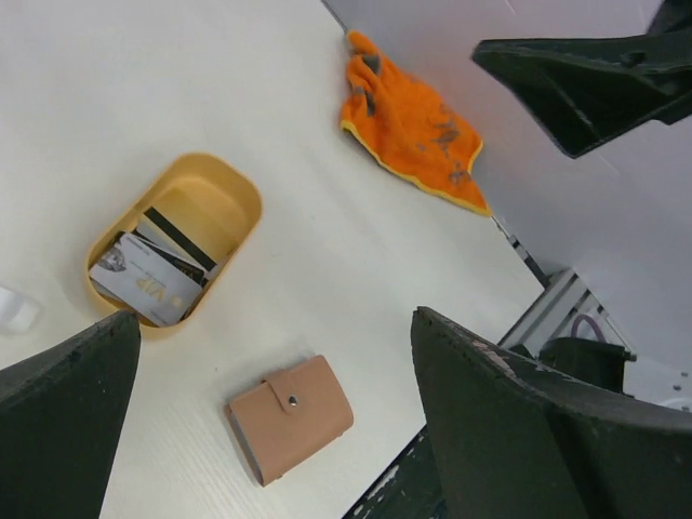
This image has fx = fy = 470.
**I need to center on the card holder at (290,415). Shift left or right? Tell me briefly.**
Right!

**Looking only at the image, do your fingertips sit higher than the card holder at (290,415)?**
Yes.

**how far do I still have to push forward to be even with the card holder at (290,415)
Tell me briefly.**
75 mm more.

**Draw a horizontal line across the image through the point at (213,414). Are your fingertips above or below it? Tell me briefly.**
In the image, the fingertips are above the point at (213,414).

